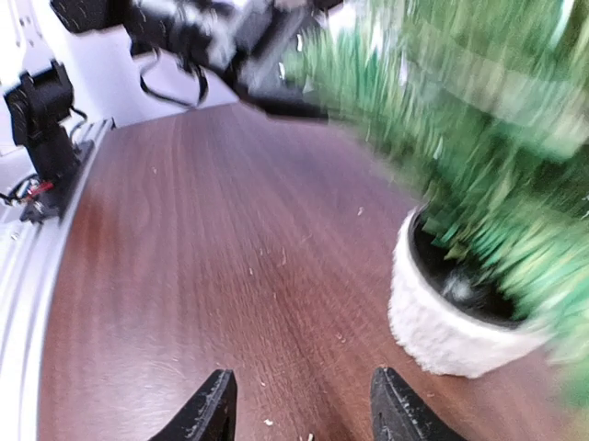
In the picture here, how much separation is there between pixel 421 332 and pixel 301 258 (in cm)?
11.2

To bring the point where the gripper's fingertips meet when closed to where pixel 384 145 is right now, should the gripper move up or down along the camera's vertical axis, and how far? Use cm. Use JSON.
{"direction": "up", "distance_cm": 8.0}

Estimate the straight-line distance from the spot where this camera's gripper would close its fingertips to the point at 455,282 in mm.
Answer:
87

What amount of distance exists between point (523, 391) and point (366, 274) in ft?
0.469

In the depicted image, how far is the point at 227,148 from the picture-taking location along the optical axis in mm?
385

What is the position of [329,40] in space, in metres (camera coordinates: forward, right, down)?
(0.099, 0.011, -0.064)

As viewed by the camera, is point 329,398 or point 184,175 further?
point 184,175

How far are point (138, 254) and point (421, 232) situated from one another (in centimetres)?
22.0

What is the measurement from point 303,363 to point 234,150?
28.1 cm

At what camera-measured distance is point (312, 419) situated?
5.73 inches

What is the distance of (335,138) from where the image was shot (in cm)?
40.1

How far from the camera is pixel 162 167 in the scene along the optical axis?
35.5cm

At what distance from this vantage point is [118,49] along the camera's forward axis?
439mm

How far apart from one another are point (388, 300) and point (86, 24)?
0.312 m

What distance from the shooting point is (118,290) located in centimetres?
21.2

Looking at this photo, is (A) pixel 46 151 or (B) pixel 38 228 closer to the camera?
(B) pixel 38 228

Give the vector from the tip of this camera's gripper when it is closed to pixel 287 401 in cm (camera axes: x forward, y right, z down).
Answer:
(6.2, -0.8, 4.8)

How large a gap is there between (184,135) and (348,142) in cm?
23.3

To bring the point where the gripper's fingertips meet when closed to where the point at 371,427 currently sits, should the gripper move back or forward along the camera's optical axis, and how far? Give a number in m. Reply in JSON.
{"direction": "forward", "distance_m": 0.048}

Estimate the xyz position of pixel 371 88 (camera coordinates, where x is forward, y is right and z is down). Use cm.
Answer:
(9.6, 2.4, -4.3)

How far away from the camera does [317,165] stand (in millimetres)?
346

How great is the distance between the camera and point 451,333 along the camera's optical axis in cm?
13.0

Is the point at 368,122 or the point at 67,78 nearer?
the point at 368,122

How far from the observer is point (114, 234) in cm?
26.2

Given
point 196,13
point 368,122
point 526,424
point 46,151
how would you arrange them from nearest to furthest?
point 368,122, point 526,424, point 196,13, point 46,151

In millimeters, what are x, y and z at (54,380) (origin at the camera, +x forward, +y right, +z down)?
(147, -167, 111)

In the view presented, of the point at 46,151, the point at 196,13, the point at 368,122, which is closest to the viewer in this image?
the point at 368,122
